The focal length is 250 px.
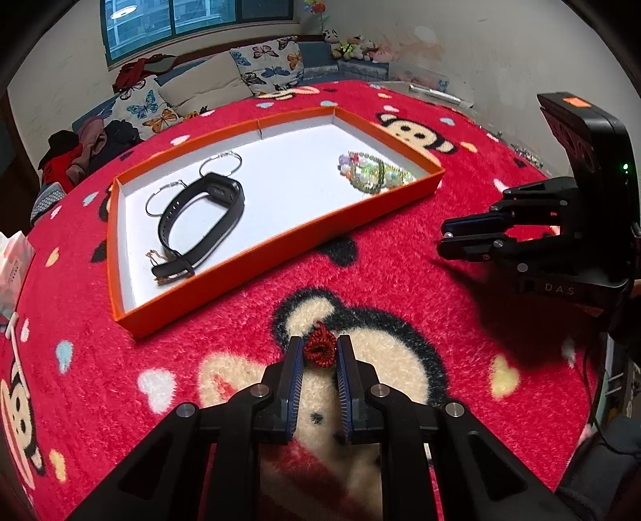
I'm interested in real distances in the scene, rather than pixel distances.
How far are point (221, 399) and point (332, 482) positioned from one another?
7.6 cm

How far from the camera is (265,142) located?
10.24 inches

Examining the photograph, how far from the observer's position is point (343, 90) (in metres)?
0.414

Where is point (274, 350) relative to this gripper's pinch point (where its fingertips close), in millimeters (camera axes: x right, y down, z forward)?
(-27, 7, 5)

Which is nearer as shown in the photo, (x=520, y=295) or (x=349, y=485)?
(x=349, y=485)

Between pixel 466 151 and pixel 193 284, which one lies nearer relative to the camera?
pixel 193 284

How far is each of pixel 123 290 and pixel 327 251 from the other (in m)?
0.153

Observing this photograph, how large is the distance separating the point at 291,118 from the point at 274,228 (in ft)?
0.607

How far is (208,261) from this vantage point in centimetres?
16.5

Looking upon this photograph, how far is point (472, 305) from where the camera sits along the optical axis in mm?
155

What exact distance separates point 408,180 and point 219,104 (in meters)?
1.611

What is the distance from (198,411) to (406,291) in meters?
0.140

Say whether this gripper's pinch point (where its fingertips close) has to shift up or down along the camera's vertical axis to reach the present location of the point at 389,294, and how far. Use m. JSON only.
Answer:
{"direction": "up", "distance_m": 0.024}

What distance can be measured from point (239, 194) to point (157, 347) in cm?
12.7

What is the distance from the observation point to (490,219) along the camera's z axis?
152 millimetres

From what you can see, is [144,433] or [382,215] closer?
[144,433]

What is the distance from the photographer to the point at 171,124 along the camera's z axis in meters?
1.069

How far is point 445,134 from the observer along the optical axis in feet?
1.048

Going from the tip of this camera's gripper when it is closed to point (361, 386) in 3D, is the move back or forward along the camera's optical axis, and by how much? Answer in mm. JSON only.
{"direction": "back", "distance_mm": 48}

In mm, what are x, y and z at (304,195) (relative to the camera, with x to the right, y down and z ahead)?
(-15, -73, 209)

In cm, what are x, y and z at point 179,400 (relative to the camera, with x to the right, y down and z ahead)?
(-8.3, 7.2, 11.4)

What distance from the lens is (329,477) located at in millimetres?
97

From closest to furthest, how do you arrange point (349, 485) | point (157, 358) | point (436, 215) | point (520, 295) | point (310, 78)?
1. point (349, 485)
2. point (157, 358)
3. point (520, 295)
4. point (436, 215)
5. point (310, 78)

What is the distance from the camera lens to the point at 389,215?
0.206 m

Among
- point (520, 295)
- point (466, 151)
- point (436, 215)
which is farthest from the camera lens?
point (466, 151)

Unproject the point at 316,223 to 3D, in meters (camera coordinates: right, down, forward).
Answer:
(-0.003, -0.035, 0.152)

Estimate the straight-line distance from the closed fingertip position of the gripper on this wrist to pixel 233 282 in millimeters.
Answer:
66
